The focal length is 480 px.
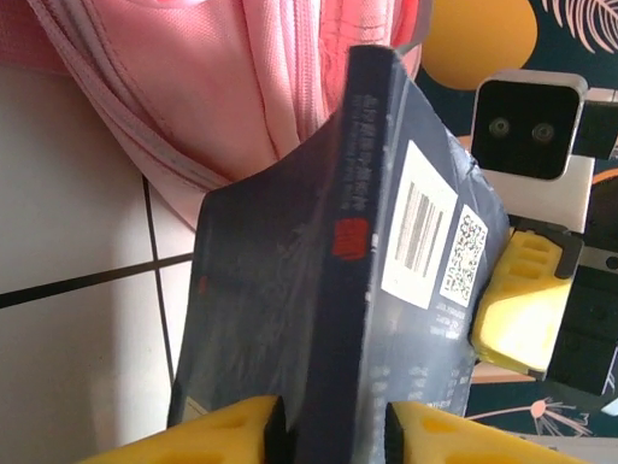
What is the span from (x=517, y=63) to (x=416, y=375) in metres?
0.73

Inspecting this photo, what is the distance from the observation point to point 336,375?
7.6cm

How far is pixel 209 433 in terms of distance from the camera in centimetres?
7.5

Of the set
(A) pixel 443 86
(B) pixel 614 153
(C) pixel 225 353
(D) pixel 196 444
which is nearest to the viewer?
(D) pixel 196 444

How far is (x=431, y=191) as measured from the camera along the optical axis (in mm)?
101

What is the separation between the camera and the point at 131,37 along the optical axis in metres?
0.14

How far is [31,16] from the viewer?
156mm

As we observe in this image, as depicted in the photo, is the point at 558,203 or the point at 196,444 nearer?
the point at 196,444

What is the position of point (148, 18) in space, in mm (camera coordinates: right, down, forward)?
(-44, -58, 134)

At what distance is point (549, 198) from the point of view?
0.21 meters

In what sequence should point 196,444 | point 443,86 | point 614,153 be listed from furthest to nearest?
1. point 443,86
2. point 614,153
3. point 196,444

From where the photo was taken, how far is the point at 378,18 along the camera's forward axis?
17.3 centimetres

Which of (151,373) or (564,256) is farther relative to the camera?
(151,373)

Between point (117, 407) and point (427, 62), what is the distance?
701 millimetres

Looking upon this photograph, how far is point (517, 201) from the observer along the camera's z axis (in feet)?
0.70

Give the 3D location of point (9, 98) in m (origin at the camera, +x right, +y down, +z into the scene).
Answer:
(-0.088, -0.039, 0.145)

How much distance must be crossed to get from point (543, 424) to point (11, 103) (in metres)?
0.77

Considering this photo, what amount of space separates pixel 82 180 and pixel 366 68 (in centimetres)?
12.7

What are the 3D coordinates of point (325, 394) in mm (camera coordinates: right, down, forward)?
(3, 26, 76)

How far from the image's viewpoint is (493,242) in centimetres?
15.4

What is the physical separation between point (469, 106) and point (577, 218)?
572 millimetres

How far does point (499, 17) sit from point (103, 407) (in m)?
0.76

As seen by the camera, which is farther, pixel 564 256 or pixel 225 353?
pixel 564 256
